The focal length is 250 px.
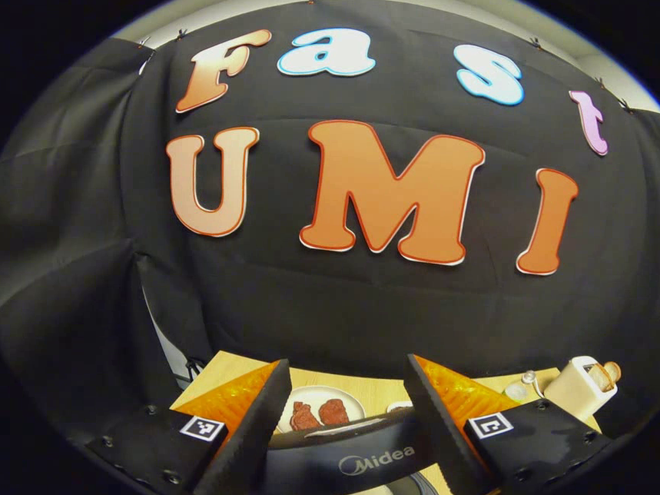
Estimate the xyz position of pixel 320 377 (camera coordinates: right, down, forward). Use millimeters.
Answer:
(-29, 394, 576)

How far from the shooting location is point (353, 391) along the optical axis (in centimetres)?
52.2

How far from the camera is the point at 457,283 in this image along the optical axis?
0.503 m

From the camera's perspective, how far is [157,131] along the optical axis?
0.538 meters

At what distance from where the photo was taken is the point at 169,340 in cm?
77.4

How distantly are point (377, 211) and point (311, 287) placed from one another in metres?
0.248

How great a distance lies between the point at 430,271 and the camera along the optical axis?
50.6cm

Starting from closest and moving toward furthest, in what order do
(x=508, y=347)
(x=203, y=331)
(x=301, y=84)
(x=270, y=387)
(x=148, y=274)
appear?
(x=270, y=387) → (x=301, y=84) → (x=508, y=347) → (x=148, y=274) → (x=203, y=331)

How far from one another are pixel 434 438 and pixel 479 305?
0.550 m

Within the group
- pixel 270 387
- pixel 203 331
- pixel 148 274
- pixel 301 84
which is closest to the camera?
pixel 270 387

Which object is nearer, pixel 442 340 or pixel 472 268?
pixel 472 268

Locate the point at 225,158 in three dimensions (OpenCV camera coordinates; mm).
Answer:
(-248, -240, 511)

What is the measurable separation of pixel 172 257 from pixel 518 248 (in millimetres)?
1002

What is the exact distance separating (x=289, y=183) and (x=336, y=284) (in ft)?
0.906

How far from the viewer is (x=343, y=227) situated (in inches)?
20.04

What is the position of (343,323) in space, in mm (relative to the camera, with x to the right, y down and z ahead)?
(33, 215, 581)

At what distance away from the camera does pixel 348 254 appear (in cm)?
52.7

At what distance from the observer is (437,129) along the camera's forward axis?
42.0 cm

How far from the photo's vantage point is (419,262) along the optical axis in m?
0.505

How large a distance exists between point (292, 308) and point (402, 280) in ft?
0.930

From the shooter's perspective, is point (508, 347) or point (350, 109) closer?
point (350, 109)

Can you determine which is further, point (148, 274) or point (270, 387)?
point (148, 274)

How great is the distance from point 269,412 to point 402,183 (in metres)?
0.472
